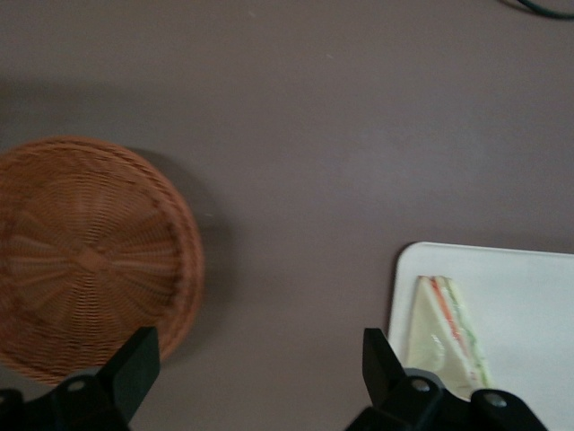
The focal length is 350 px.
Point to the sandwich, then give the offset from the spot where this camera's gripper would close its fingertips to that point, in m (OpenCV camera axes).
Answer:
(445, 334), offset (0.220, 0.100, 0.299)

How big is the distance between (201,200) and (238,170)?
6.1 centimetres

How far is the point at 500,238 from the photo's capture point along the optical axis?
456 millimetres

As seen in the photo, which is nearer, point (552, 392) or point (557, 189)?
point (557, 189)

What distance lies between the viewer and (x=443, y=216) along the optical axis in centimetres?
45.1

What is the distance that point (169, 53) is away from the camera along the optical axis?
422 millimetres

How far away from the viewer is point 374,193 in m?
0.446

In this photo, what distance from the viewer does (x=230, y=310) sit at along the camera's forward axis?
456 mm

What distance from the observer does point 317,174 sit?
44.2cm

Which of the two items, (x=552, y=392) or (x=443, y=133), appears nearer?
(x=443, y=133)

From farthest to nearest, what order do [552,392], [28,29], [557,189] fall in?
1. [552,392]
2. [557,189]
3. [28,29]

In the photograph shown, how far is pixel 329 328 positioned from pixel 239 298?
0.126 metres

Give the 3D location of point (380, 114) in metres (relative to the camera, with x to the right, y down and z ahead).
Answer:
(0.115, -0.133, 0.436)

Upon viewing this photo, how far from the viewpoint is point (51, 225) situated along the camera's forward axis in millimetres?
427

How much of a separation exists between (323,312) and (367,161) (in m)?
0.206

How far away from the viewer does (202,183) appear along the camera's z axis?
1.438 feet

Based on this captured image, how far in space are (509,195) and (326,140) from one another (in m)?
0.250

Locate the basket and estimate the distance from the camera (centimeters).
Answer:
[85,257], 43.1 centimeters

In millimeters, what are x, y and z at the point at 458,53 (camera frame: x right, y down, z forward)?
(211, -208, 431)
